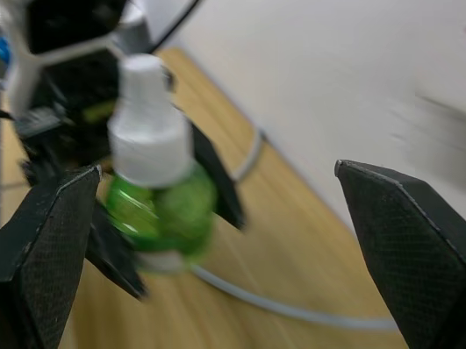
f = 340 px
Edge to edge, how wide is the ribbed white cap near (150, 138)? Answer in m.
I'd estimate 0.029 m.

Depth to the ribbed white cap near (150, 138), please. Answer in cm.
12.2 cm.

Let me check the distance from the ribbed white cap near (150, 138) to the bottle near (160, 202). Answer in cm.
It's about 2.8 cm.

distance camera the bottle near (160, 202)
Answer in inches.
Maybe 5.3 in.

